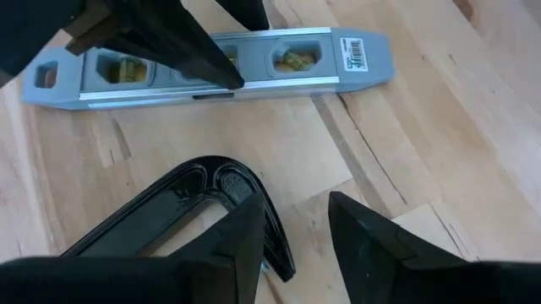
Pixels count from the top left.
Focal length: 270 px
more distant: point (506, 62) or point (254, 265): point (506, 62)
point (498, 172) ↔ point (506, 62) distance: 8.1 cm
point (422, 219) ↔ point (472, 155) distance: 5.3 cm
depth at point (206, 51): 14.1 cm
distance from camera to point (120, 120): 17.0 cm
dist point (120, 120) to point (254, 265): 14.0 cm
